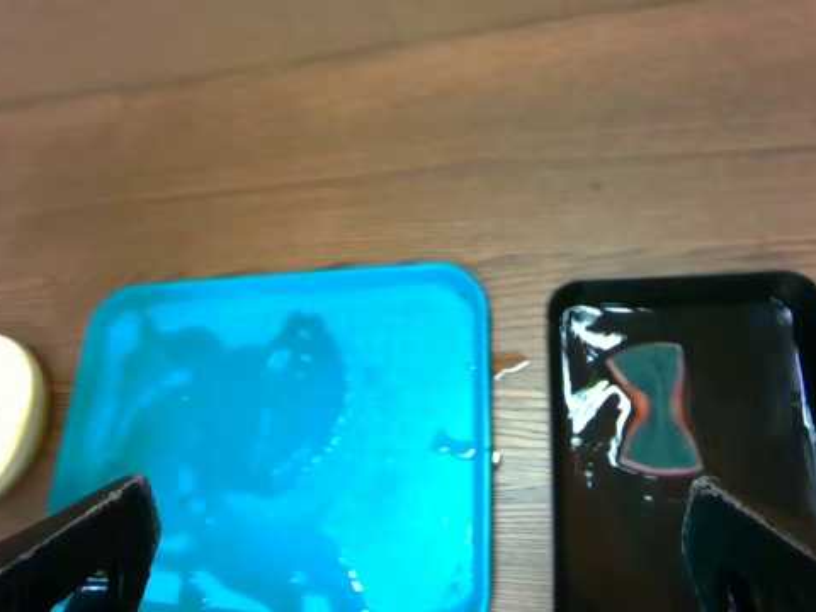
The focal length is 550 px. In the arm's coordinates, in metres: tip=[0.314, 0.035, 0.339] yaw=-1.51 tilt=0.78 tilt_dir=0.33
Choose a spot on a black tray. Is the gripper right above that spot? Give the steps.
Black tray: pixel (753, 396)
Spot straight below the gripper: (532, 489)
Offset right in the image ≈ 0.160 m
Offset up in the image ≈ 0.064 m
Image right, in the arm's axes = (cos(yaw), sin(yaw)) = (cos(-1.51), sin(-1.51)) = (0.061, -0.998)
Image up, in the arm's axes = (-sin(yaw), cos(yaw)) = (0.998, 0.061)
Move = offset right · image right + offset up · image up = 0.160 · (0.061, -0.998) + 0.064 · (0.998, 0.061) = (0.074, -0.156) m
Target = tip + move = (0.314, 0.035) + (0.074, -0.156) = (0.388, -0.121) m
Length of the move = √(0.074² + (-0.156)²) = 0.173 m
Lined up (within 0.02 m)? 0.173 ≥ 0.02, so no
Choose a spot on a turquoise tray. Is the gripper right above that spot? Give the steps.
Turquoise tray: pixel (284, 390)
Spot straight below the gripper: (532, 489)
Offset right in the image ≈ -0.215 m
Offset up in the image ≈ 0.081 m
Image right, in the arm's axes = (cos(yaw), sin(yaw)) = (cos(-1.51), sin(-1.51)) = (0.061, -0.998)
Image up, in the arm's axes = (-sin(yaw), cos(yaw)) = (0.998, 0.061)
Move = offset right · image right + offset up · image up = -0.215 · (0.061, -0.998) + 0.081 · (0.998, 0.061) = (0.068, 0.220) m
Target = tip + move = (0.314, 0.035) + (0.068, 0.220) = (0.382, 0.255) m
Length of the move = √(0.068² + 0.220²) = 0.230 m
Lined up (within 0.02 m)? 0.230 ≥ 0.02, so no
